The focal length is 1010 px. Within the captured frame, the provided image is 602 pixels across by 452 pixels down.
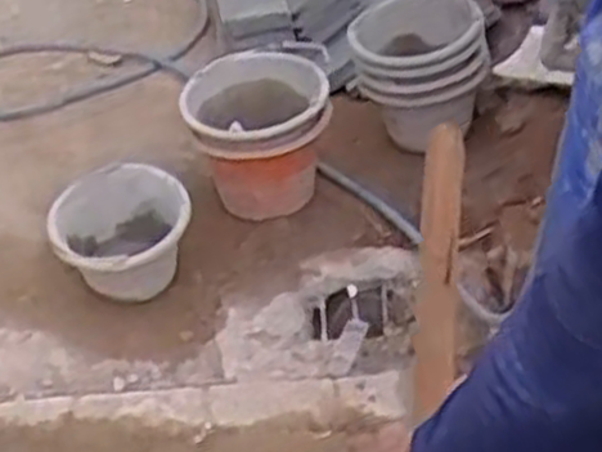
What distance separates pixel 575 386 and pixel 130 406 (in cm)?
121.4

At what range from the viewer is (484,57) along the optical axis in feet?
6.546

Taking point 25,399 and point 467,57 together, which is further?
point 467,57

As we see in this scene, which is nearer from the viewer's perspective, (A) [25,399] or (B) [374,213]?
(A) [25,399]

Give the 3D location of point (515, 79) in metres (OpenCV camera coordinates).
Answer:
(0.435, -0.297, 2.078)

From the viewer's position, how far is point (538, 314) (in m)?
0.472

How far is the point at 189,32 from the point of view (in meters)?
2.425

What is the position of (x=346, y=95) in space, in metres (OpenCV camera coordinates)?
(0.098, -0.279, 2.188)

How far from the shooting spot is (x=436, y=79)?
1935 millimetres

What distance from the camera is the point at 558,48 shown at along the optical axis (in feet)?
5.663

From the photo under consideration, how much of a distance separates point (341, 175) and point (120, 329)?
55.7cm

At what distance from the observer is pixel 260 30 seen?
7.336ft

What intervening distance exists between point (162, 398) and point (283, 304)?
31.3 centimetres

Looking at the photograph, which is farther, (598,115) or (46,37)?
(46,37)

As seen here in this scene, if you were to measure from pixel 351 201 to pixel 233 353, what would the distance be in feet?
1.443

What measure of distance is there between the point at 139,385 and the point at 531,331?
4.189 feet

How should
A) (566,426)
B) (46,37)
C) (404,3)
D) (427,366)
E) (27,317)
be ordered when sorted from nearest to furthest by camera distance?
(566,426), (427,366), (27,317), (404,3), (46,37)

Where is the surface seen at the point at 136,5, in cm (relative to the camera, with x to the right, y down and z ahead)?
(-41.3, -55.2, 255.4)

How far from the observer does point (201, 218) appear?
205.4 centimetres

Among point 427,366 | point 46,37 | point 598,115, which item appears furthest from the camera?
point 46,37

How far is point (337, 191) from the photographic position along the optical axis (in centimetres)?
202.7

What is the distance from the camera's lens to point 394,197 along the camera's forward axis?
1.997 metres

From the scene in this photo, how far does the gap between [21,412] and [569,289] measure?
1317 millimetres
